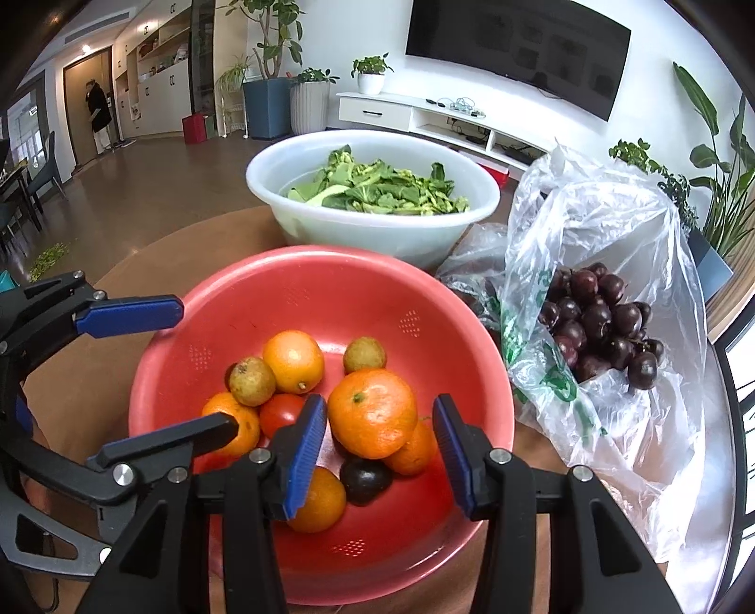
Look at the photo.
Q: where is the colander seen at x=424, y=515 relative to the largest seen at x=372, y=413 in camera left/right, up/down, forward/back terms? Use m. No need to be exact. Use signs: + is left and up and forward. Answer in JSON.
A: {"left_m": -0.02, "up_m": -0.05, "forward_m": 0.01}
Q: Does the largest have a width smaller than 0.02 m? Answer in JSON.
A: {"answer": false}
